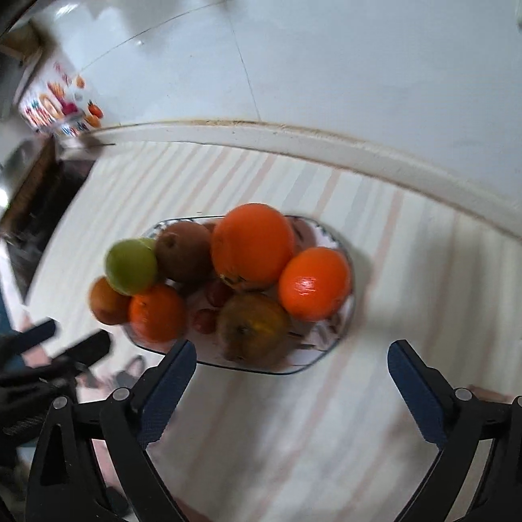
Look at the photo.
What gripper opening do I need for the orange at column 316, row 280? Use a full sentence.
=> The real-world width of the orange at column 316, row 280 is close to 5.7 cm.
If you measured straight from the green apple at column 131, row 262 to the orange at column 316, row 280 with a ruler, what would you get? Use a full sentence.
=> The distance from the green apple at column 131, row 262 to the orange at column 316, row 280 is 15.6 cm.
